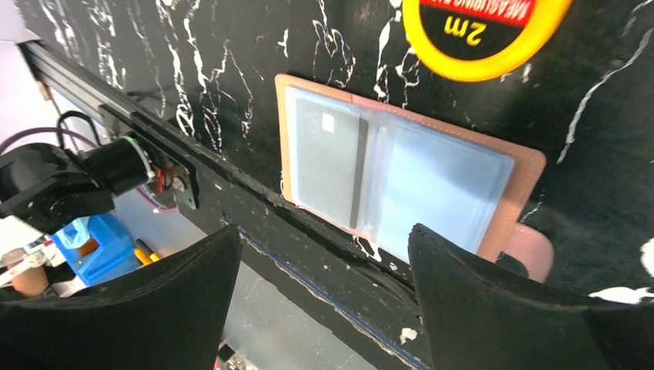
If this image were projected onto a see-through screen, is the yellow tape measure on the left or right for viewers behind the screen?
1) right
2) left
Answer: 2) left
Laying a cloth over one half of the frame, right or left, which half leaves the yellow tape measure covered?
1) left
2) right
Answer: 2) right
